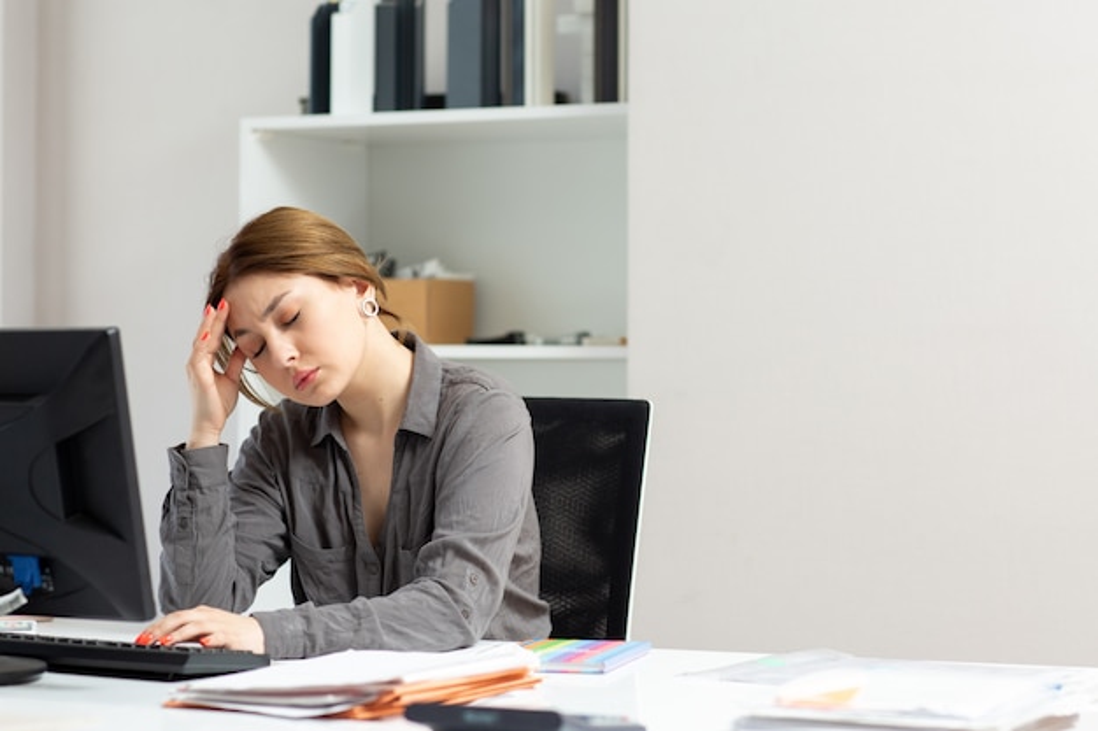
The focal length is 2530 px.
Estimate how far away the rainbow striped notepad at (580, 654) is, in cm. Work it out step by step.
Edges: (524, 646), (650, 649)
Real size ≈ 14.9 cm
Size in pixels = √((650 - 524)² + (649 - 646)²) = 126 px
Depth = focal length × real size / size in pixels = 2530 × 14.9 / 126 = 299.2 cm
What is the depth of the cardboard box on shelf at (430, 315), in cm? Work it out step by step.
Edges: (385, 304), (475, 304)
Real size ≈ 16.4 cm
Size in pixels = 475 - 385 = 90 px
Depth = focal length × real size / size in pixels = 2530 × 16.4 / 90 = 461.0 cm
